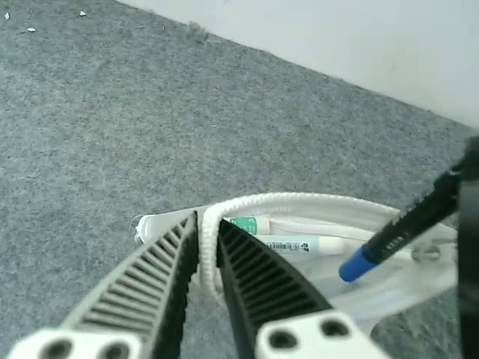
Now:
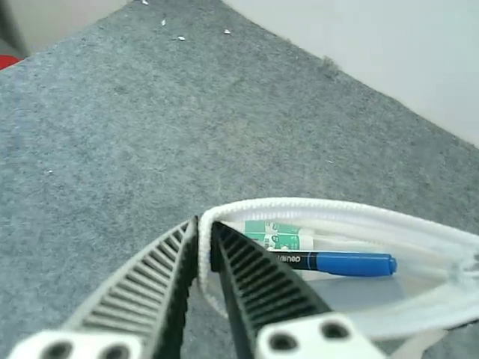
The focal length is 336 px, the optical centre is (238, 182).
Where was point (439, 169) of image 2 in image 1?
[316, 109]
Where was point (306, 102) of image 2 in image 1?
[180, 72]
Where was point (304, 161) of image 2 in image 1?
[187, 132]
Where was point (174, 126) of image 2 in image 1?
[40, 127]
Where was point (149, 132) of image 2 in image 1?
[13, 140]
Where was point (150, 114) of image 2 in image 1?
[11, 119]
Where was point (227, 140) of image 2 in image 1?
[103, 128]
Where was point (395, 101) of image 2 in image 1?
[267, 53]
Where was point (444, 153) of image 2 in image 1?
[318, 93]
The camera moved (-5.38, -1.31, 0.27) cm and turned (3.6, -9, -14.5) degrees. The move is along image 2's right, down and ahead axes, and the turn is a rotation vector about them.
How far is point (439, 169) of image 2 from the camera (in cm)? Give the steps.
Same point in image 1: (316, 109)
Lens distortion: small
Corrected for the turn = (316, 109) rotated by (-3.6, 9, 14.5) degrees = (387, 157)
Disparity in x = 387 − 439 = -52 px
Pixels from centre = 387 − 238 = 149 px
Depth = (focal length × move right − pixels from centre × move ahead) ÷ disparity = (336 × (-5.38) − 149 × 0.27) ÷ (-52) = (-1807.68 − 40.23) ÷ (-52) = -1847.91 ÷ (-52) = 35.5 cm
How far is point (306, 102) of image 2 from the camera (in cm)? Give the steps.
Same point in image 1: (180, 72)
Lens distortion: small
Corrected for the turn = (180, 72) rotated by (-3.6, 9, 14.5) degrees = (259, 91)
Disparity in x = 259 − 306 = -47 px
Pixels from centre = 259 − 238 = 21 px
Depth = (focal length × move right − pixels from centre × move ahead) ÷ disparity = (336 × (-5.38) − 21 × 0.27) ÷ (-47) = (-1807.68 − 5.67) ÷ (-47) = -1813.35 ÷ (-47) = 38.6 cm
